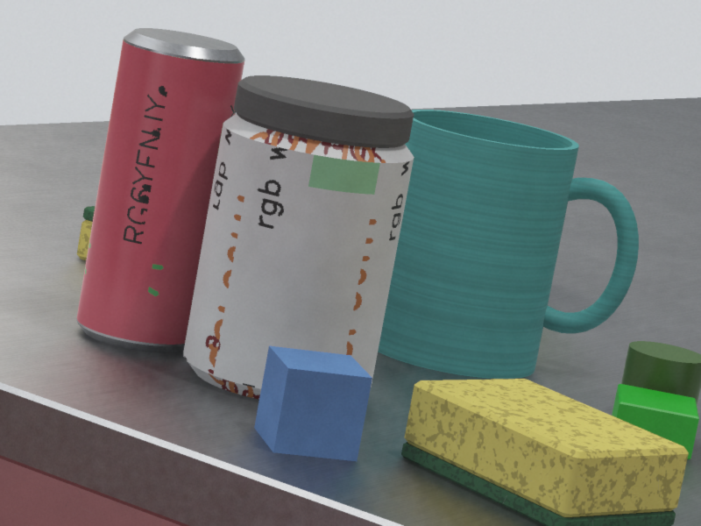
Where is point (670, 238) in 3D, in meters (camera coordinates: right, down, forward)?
(0.197, -0.015, 1.810)

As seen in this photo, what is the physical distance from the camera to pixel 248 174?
3.955 feet

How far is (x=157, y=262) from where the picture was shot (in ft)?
4.119

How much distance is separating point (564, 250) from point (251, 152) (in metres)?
0.527

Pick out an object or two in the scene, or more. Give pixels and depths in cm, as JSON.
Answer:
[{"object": "jar", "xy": [299, 228], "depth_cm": 120.0}, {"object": "mug", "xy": [491, 245], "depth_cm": 132.3}]

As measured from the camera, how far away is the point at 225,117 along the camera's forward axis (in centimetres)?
125.6

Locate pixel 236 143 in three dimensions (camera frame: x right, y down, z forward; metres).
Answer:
(-0.047, -0.049, 1.212)

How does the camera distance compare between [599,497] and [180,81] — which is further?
[180,81]

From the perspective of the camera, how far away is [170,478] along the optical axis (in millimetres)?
1127

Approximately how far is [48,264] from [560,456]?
38.6 cm

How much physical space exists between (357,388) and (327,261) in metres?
0.079

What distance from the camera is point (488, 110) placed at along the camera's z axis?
2249 mm

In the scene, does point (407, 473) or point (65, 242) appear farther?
point (65, 242)

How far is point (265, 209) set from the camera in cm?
120.2

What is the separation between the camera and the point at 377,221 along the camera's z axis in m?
1.212

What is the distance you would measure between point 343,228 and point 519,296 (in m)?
0.156

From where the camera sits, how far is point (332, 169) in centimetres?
119.6

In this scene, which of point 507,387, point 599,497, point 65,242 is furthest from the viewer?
point 65,242
